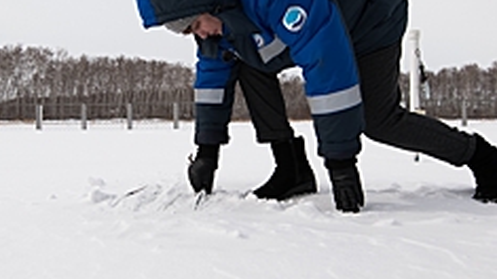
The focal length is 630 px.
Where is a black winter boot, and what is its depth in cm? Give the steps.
Location: (288, 172)
Edge pixels: (278, 199), (301, 138)
Size in pixels = sqrt((301 - 278)^2 + (199 - 138)^2) = 65 px
Physical size ≈ 23.8 cm
Distance from the camera = focal length * physical size / size in pixels = 630 * 23.8 / 65 = 230.7 cm
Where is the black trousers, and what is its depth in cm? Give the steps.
Location: (373, 106)
Edge pixels: (240, 85), (472, 136)
Size in pixels = sqrt((472 - 240)^2 + (136 - 85)^2) = 238 px
Physical size ≈ 79.8 cm
Distance from the camera = focal length * physical size / size in pixels = 630 * 79.8 / 238 = 211.2 cm
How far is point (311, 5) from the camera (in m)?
1.808
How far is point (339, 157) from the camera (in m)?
1.874
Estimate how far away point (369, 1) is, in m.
2.087
